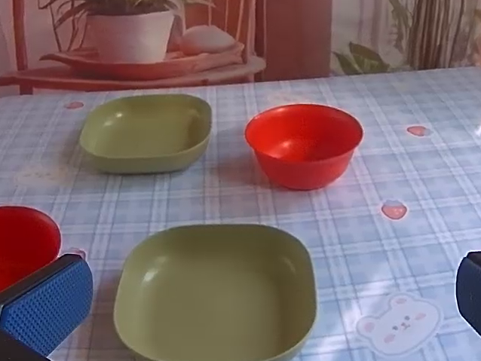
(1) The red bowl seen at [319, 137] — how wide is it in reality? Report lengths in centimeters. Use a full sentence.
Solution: A grasp on the red bowl seen at [319, 137] requires a jaw opening of about 10.8 cm.
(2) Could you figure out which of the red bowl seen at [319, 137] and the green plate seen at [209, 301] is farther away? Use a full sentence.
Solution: Comparing the green plate seen at [209, 301] and the red bowl seen at [319, 137], the more distant object is the red bowl.
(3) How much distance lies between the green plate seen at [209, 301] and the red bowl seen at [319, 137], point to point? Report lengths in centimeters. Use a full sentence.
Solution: The distance of the green plate seen at [209, 301] from the red bowl seen at [319, 137] is about 24.8 cm.
